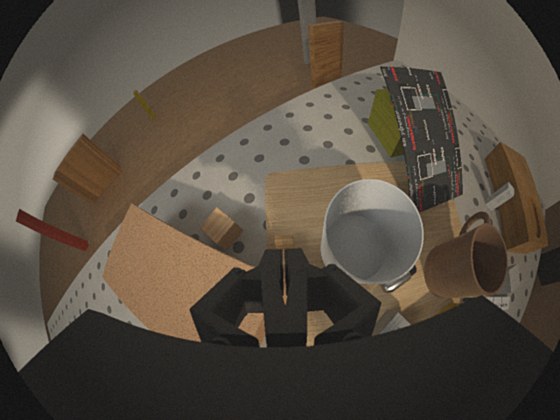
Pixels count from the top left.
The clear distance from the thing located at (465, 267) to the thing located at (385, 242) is 5.9 cm.
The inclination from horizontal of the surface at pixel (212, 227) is 0°.
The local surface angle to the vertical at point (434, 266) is 0°.
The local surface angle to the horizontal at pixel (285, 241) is 0°.
